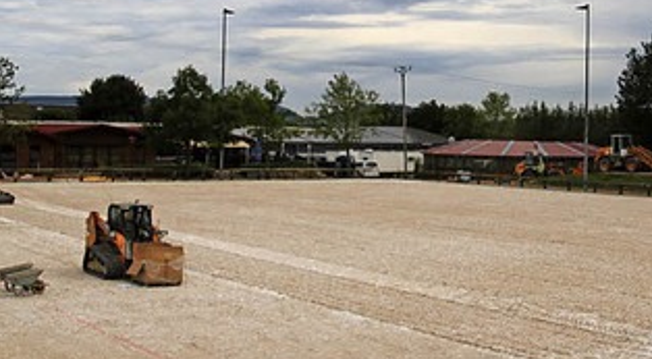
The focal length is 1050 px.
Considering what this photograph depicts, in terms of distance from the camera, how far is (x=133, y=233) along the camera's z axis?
69.4 ft

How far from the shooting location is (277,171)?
75.7 m

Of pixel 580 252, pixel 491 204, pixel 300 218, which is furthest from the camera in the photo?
pixel 491 204

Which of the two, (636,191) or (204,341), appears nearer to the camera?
(204,341)

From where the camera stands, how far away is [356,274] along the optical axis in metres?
21.4

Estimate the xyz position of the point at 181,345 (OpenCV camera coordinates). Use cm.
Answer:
(-193, 223, 1416)

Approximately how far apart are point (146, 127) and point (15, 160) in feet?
32.1

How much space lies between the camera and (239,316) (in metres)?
16.5

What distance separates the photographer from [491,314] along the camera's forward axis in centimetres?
1675

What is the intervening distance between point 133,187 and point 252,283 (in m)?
39.5

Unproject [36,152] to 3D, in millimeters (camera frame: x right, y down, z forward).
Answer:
(-21630, -2019, 79260)

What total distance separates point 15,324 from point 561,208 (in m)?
31.7

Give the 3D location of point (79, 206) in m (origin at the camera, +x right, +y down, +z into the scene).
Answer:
(-9.88, 1.08, 42.59)

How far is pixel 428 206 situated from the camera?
44.3 m

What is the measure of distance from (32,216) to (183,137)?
41.3 m

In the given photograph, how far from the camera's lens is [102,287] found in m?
19.8

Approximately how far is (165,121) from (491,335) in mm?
64852

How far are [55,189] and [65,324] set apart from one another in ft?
133

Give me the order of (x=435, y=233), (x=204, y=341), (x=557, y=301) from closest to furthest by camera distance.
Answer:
(x=204, y=341), (x=557, y=301), (x=435, y=233)

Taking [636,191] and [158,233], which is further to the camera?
[636,191]

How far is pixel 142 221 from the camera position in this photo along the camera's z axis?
21459 mm

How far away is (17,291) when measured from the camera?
1863 centimetres
